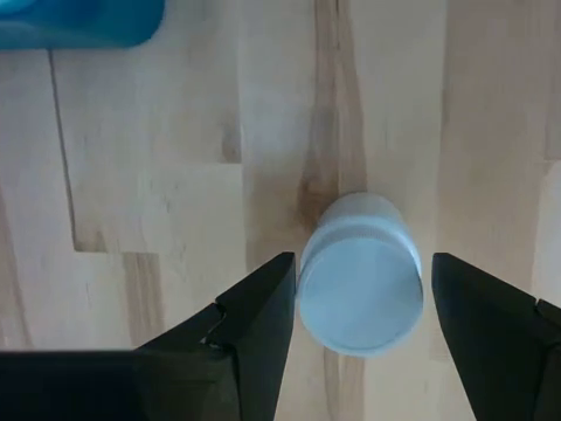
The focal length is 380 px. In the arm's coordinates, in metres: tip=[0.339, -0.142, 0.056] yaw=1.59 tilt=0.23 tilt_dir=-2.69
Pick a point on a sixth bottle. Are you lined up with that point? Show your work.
Sixth bottle: pixel (359, 273)
Going straight down, the gripper lands at: (372, 274)
Offset right in the picture: about -0.003 m
Offset up in the picture: about 0.003 m
Picture right, in the arm's axes = (cos(yaw), sin(yaw)) = (cos(1.59), sin(1.59)) = (-0.019, 1.000)
Picture up, in the arm's axes = (-sin(yaw), cos(yaw)) = (-1.000, -0.019)
Move = offset right * picture right + offset up * picture up = -0.003 * (-0.019, 1.000) + 0.003 * (-1.000, -0.019) = (-0.003, -0.003) m
Goal = tip + move = (0.339, -0.142) + (-0.003, -0.003) = (0.336, -0.145) m
Length of the move = sqrt((-0.003)^2 + (-0.003)^2) = 0.004 m
Lined up (within 0.02 m)? 0.004 < 0.02, so yes
